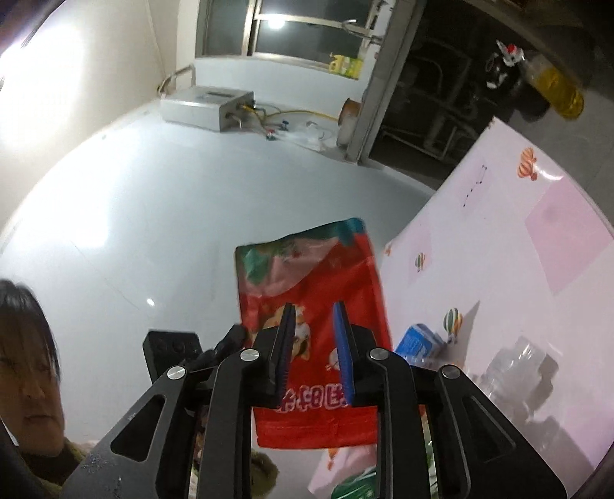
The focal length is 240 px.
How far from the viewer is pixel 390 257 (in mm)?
600

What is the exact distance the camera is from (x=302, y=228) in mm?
801

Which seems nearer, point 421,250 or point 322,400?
point 322,400

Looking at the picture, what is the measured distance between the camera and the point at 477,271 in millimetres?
186

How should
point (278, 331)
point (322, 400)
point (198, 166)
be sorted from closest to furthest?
1. point (278, 331)
2. point (322, 400)
3. point (198, 166)

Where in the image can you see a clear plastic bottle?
(522, 365)

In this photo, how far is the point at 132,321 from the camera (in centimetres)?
52.2

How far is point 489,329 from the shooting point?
0.137 metres

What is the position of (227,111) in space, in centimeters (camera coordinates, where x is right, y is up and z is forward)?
(-46.9, 78.8, 107.5)

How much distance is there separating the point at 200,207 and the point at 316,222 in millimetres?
433

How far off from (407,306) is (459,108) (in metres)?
1.179

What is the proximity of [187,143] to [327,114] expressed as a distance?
907 mm

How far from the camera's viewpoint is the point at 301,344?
145 mm

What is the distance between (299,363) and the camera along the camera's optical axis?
0.469 feet

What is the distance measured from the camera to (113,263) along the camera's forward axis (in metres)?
0.602

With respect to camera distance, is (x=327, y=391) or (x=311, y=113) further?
(x=311, y=113)

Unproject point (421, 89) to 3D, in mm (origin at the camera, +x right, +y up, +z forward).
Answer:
(563, 843, 903)

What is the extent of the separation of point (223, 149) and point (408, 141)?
105.7 cm
